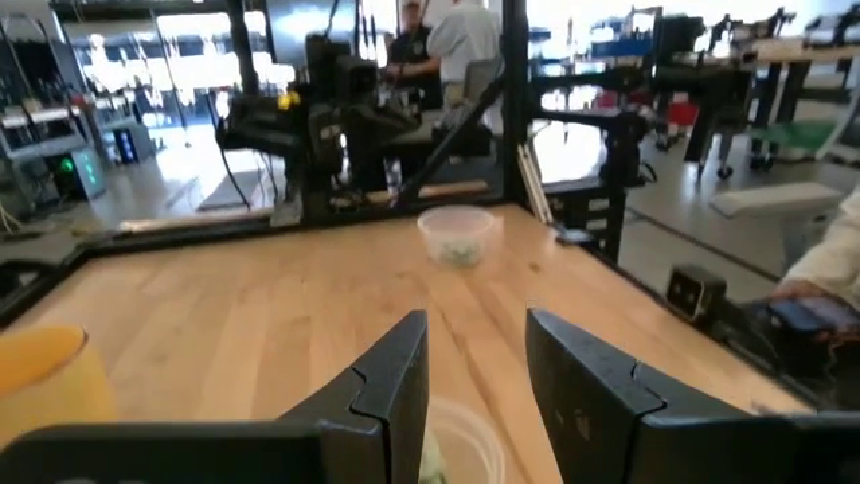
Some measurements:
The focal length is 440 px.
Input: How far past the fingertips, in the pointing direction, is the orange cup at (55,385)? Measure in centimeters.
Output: 11.6
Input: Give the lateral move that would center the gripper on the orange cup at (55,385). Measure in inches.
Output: 9.3 to the left
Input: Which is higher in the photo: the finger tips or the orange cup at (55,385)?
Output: the finger tips
